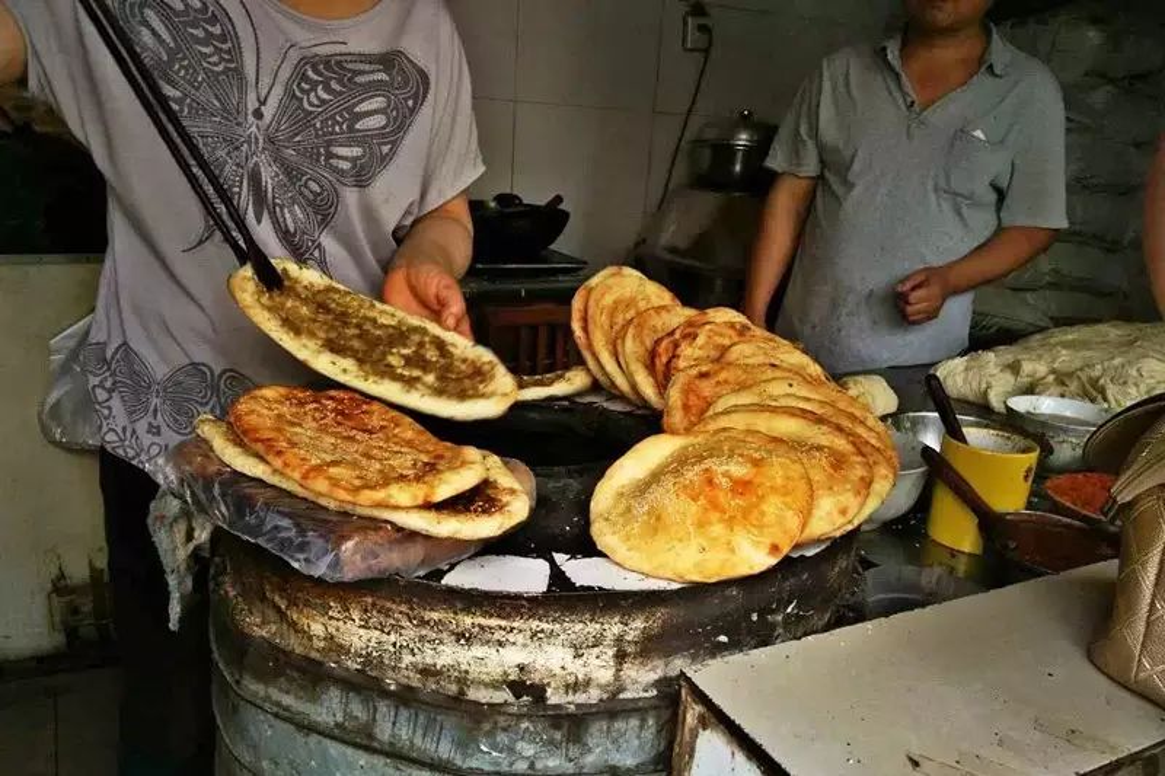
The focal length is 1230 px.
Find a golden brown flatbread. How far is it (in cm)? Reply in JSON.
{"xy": [437, 519], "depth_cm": 82.6}
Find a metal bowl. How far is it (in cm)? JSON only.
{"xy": [912, 460], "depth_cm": 113.9}
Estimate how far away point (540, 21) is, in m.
2.232
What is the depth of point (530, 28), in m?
2.224
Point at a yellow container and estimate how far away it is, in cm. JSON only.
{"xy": [988, 478], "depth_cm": 109.4}
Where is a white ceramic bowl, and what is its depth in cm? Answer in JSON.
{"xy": [1057, 427], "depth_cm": 128.1}
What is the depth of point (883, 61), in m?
1.766
